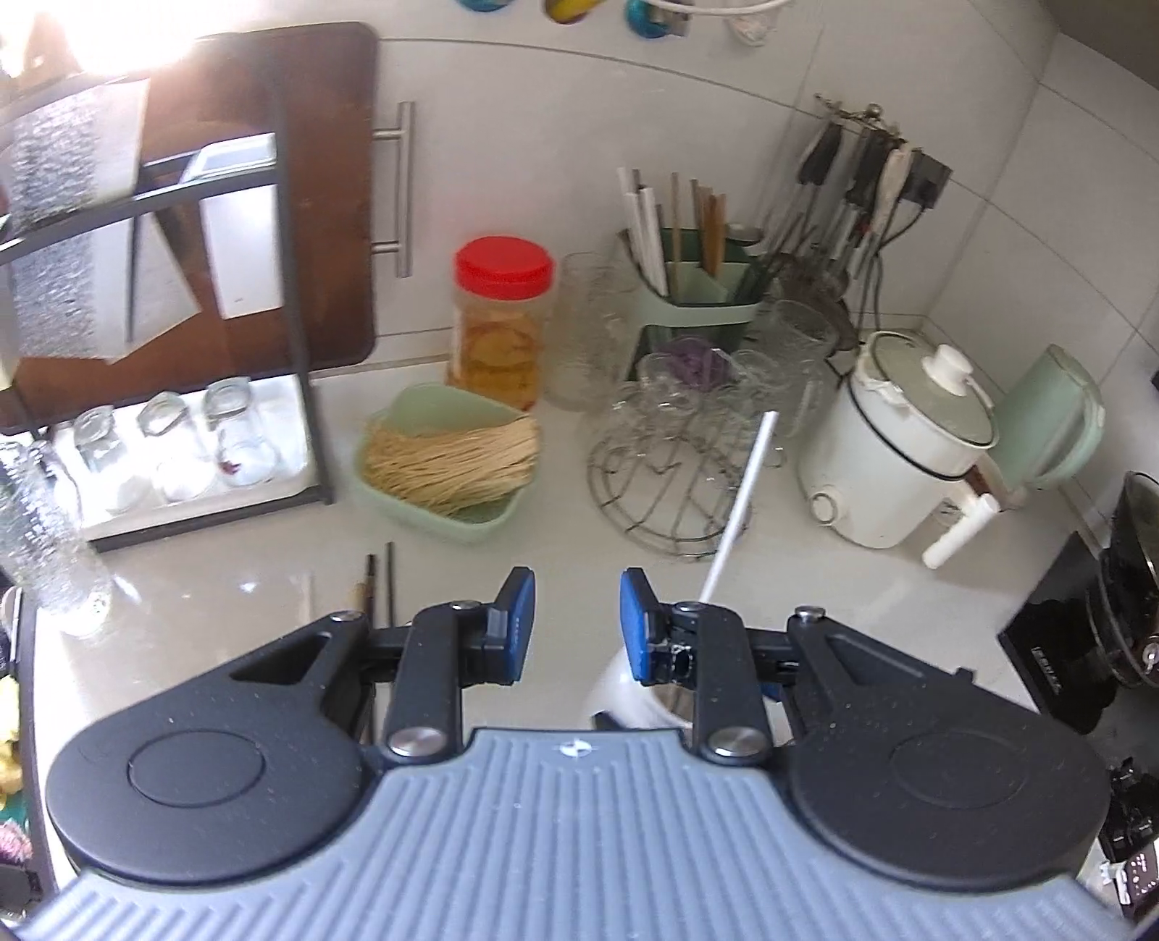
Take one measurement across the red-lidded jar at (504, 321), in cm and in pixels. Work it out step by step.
Real size ≈ 8.3 cm
Edges: (456, 315), (544, 326)
Size in pixels = √((544 − 456)² + (326 − 315)²) = 89 px
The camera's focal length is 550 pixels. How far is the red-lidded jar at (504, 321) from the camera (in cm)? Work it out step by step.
Distance from the camera = focal length × real size / size in pixels = 550 × 8.3 / 89 = 51.3 cm
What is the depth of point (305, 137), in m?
0.328
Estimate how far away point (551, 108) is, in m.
0.430
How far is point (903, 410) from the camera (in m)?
0.435
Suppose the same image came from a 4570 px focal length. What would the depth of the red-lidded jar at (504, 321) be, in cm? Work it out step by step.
Distance from the camera = focal length × real size / size in pixels = 4570 × 8.3 / 89 = 426.2 cm
